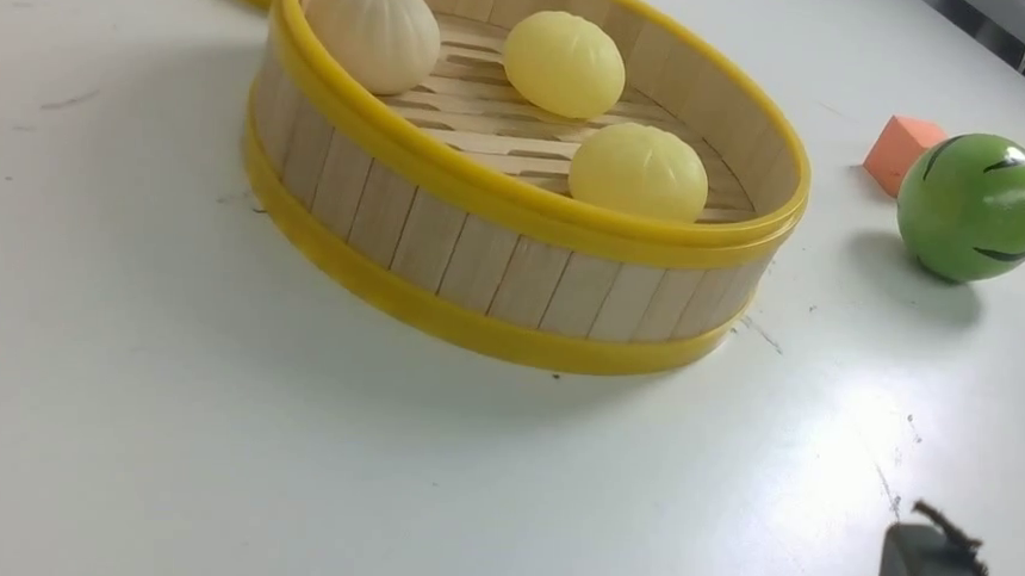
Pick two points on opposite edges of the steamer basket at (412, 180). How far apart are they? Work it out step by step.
Physical size ~ 20.0 cm
Edges: (266, 53), (768, 263)
Apparent size = sqrt((768 - 266)**2 + (263 - 53)**2) = 544 px
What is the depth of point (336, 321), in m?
0.363
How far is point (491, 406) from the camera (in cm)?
36.2
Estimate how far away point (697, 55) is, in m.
0.507
